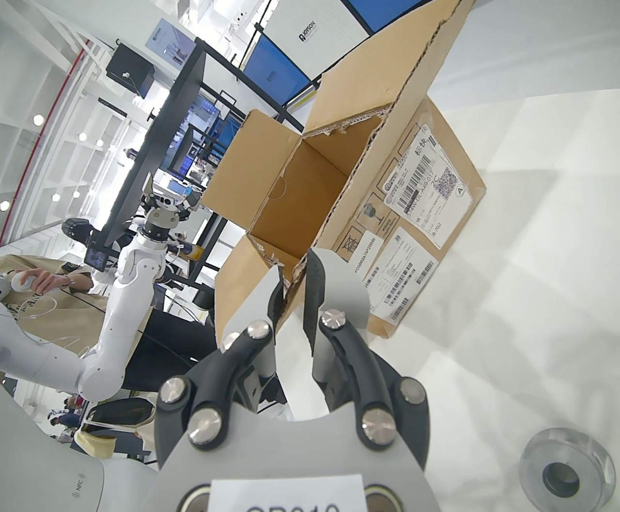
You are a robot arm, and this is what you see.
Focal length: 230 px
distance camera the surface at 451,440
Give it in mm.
Its depth is about 215 mm.
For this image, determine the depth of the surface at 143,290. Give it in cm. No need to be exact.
It's roughly 59 cm from the lens.
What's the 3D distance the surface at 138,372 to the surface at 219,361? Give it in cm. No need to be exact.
It comes to 97 cm.
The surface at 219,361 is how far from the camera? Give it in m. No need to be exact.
It's roughly 0.07 m from the lens.
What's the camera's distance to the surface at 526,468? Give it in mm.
About 162 mm from the camera.
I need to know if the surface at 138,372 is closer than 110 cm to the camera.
Yes.
